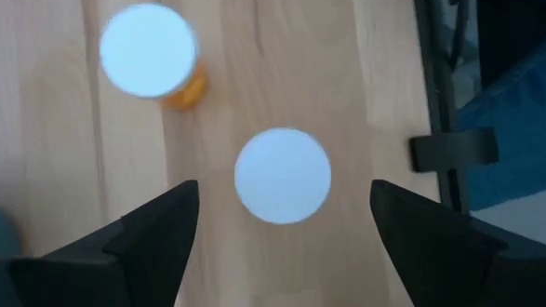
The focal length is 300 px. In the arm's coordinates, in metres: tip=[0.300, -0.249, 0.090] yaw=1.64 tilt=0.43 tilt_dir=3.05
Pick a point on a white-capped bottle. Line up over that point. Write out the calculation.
White-capped bottle: at (283, 174)
Where the gripper would land: (276, 188)
Offset right in the picture ~ 0.003 m
Offset up in the picture ~ 0.006 m
Picture right, in the arm's axes = (cos(yaw), sin(yaw)) = (cos(1.64), sin(1.64)) = (-0.069, 0.998)
Picture up, in the arm's axes = (-sin(yaw), cos(yaw)) = (-0.998, -0.069)
Move = offset right * picture right + offset up * picture up = 0.003 * (-0.069, 0.998) + 0.006 * (-0.998, -0.069) = (-0.006, 0.003) m
Target = tip + move = (0.300, -0.249) + (-0.006, 0.003) = (0.294, -0.246) m
Distance to move = sqrt((-0.006)**2 + 0.003**2) = 0.007 m
Lined up to begin with (within 0.02 m)? 0.007 < 0.02, so yes
